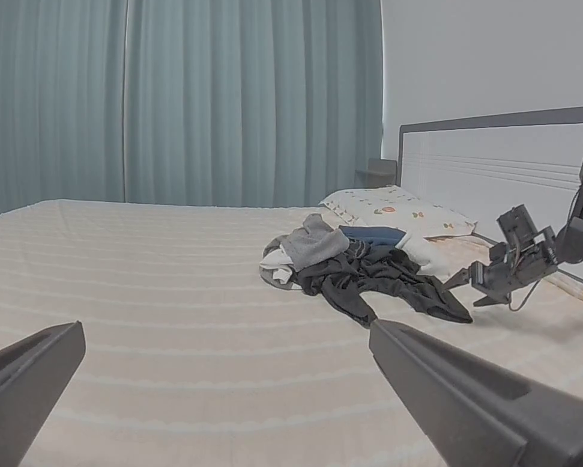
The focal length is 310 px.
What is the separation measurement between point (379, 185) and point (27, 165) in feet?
7.911

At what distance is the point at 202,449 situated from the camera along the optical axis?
12.54 inches

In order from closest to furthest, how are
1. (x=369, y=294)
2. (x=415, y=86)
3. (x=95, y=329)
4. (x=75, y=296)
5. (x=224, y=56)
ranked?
(x=95, y=329) < (x=75, y=296) < (x=369, y=294) < (x=415, y=86) < (x=224, y=56)

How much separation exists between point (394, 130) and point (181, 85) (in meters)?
1.352

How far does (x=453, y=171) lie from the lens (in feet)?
4.124

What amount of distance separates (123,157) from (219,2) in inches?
47.26

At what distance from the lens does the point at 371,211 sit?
1227 mm

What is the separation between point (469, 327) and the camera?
0.591m

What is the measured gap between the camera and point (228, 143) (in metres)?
1.865

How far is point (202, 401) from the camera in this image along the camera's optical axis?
39.1cm

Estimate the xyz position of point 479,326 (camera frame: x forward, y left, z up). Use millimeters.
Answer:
(593, -376, -191)

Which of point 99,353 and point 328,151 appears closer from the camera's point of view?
point 99,353

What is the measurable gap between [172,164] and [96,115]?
627 mm

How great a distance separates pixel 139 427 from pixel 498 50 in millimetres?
1382

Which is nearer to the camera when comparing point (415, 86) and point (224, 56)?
point (415, 86)

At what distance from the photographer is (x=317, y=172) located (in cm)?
201.5

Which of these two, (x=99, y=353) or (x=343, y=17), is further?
(x=343, y=17)

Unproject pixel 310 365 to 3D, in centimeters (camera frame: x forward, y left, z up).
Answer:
(49.2, -3.4, -20.9)

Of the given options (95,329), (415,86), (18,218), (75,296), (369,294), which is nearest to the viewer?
(95,329)

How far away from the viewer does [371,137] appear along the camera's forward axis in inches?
78.85

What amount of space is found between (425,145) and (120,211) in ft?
4.984

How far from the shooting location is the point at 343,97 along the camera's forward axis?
1.902m

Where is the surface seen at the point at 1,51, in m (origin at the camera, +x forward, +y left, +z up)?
(1.388, 2.095, 1.277)
